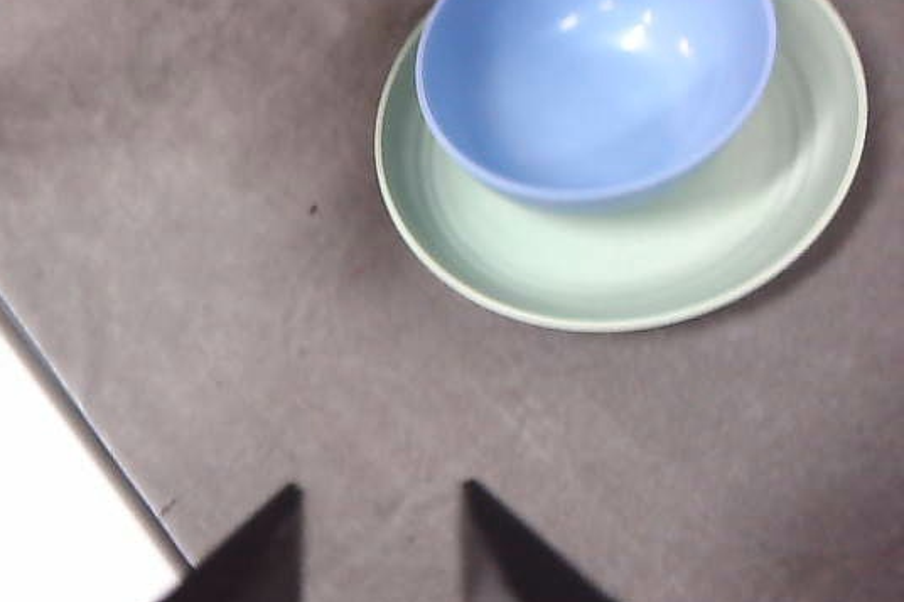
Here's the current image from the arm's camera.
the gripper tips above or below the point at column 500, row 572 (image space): above
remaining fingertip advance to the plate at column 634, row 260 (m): 0.199
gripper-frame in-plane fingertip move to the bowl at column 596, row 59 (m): right by 0.101 and up by 0.059
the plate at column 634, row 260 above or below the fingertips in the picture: above
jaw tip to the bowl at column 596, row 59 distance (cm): 29.3
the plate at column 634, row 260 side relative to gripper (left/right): right
